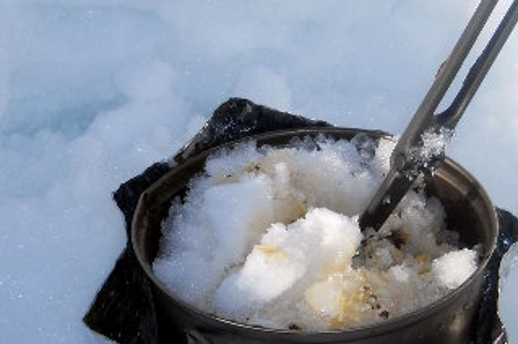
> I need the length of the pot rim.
roughly 11.9 cm
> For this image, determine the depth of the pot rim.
roughly 43.4 cm
